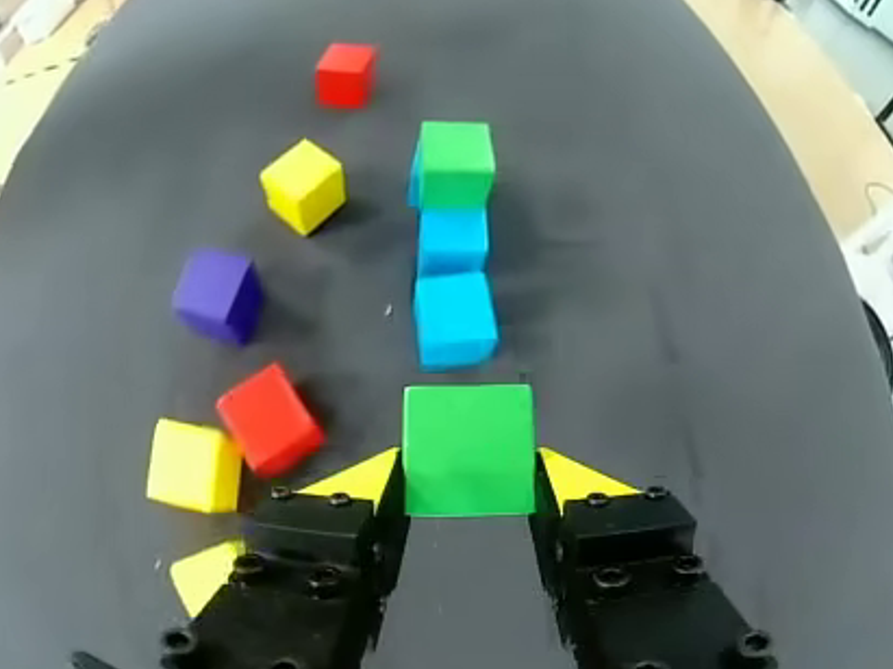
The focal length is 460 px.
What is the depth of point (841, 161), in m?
1.74
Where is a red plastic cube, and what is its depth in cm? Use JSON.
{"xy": [266, 418], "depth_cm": 15.2}
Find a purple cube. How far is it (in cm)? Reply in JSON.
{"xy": [218, 298], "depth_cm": 16.8}
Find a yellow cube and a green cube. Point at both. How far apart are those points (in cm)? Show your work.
Yellow cube: pixel (305, 183), depth ≈ 20.2 cm
Green cube: pixel (468, 435), depth ≈ 9.5 cm
Difference across the image ≈ 11.6 cm
Depth difference = 20.2 − 9.5 = 10.7 cm
Straight-line distance = √(difference across the image² + depth difference²) = √(11.6² + 10.7²) = 15.8 cm
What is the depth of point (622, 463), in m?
0.20
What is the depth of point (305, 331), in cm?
20.1
